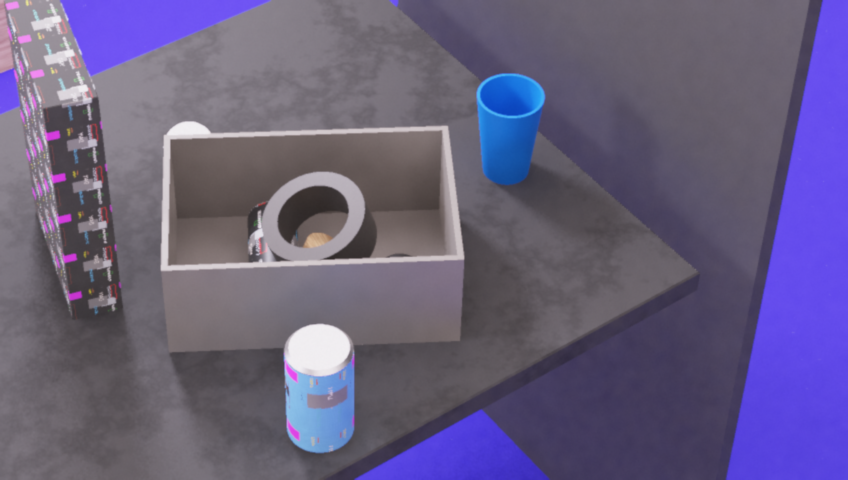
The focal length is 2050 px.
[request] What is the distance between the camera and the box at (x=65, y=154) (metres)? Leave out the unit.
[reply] 1.98
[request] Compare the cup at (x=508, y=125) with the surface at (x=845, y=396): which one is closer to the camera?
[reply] cup at (x=508, y=125)
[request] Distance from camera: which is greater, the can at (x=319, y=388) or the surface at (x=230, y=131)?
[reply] surface at (x=230, y=131)
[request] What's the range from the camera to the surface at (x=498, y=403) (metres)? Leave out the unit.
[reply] 2.93
